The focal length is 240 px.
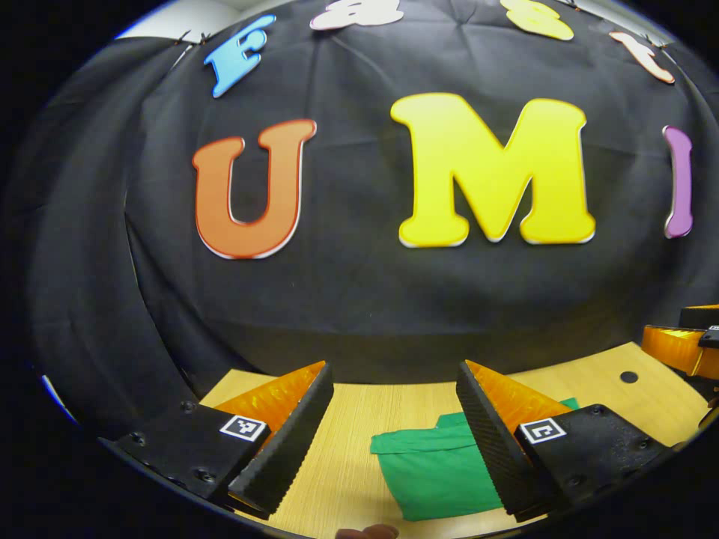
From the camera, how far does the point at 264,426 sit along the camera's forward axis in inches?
3.00

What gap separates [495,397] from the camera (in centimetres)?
9.1

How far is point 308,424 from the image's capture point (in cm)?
10.1

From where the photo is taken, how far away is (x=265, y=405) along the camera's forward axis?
0.327 ft

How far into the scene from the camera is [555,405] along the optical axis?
67 millimetres

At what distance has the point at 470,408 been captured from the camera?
102mm

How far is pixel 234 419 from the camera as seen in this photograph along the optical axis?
0.08 m

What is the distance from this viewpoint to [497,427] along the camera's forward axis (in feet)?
0.22
